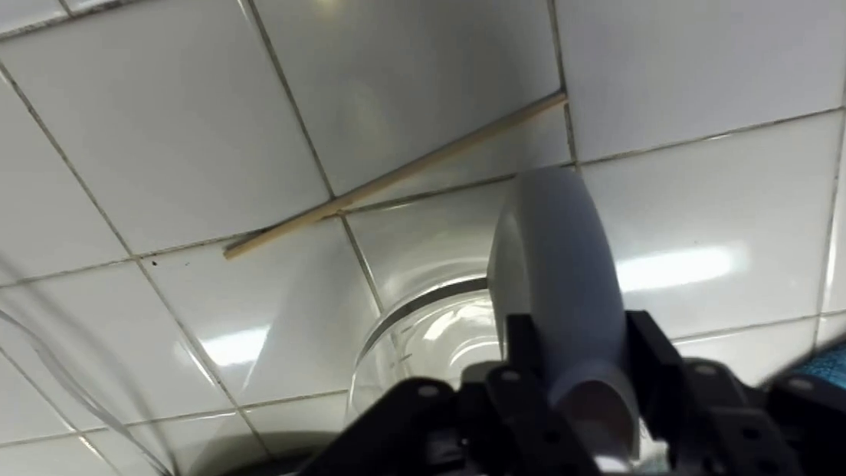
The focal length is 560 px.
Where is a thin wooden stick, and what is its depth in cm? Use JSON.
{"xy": [513, 119], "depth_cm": 23.5}
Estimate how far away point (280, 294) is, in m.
0.295
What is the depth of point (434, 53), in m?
0.221
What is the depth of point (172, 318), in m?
0.307
